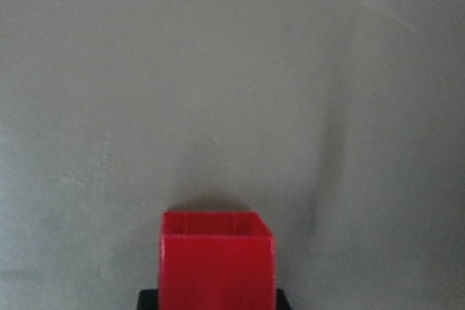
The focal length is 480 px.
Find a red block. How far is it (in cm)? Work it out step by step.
Location: (218, 264)
Endpoints: (158, 292), (274, 292)
Span in pixels = 274 - 158 = 116 px
Physical span ≈ 3.0 cm
Distance = focal length · physical span / span in pixels = 480 · 3.0 / 116 = 12.4 cm
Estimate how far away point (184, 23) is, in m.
0.15
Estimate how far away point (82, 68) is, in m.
0.16
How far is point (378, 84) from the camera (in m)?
0.15
